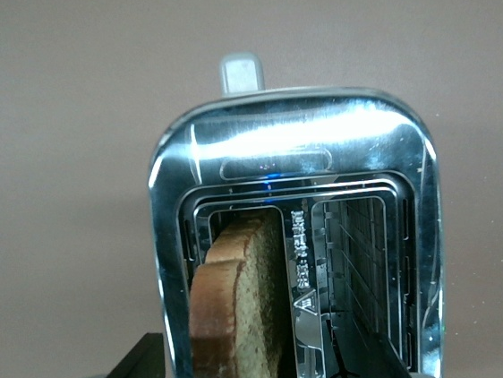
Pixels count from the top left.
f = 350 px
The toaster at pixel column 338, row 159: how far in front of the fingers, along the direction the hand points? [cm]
Approximately 1.1 centimetres.
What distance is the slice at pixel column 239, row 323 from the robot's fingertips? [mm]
Approximately 26 millimetres.
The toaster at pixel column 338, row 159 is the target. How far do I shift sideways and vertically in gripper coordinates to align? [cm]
Right 3.4 centimetres / up 8.5 centimetres.
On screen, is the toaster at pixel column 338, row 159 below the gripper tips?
No.
